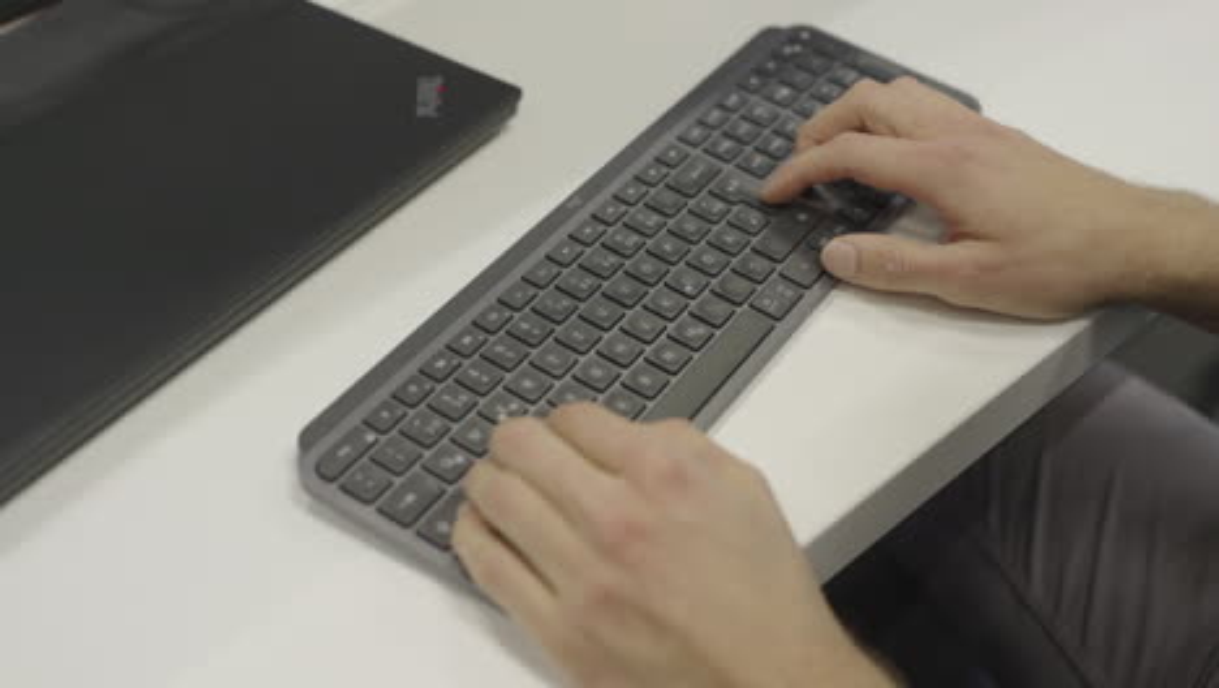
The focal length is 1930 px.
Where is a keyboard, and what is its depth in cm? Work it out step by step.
Pixel: (613, 298)
Endpoints: (332, 506), (905, 69)
Apparent size = √((905 - 332)² + (506 - 69)²) = 721 px
Physical size ≈ 40.8 cm
Distance from the camera = focal length × physical size / apparent size = 1930 × 40.8 / 721 = 109.2 cm
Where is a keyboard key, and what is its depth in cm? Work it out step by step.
Pixel: (714, 366)
Endpoints: (660, 418), (761, 316)
Apparent size = √((761 - 660)² + (418 - 316)²) = 144 px
Physical size ≈ 7.9 cm
Distance from the camera = focal length × physical size / apparent size = 1930 × 7.9 / 144 = 105.9 cm
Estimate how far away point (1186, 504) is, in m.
1.308
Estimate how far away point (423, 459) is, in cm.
100.9
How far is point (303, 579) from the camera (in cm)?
98.7
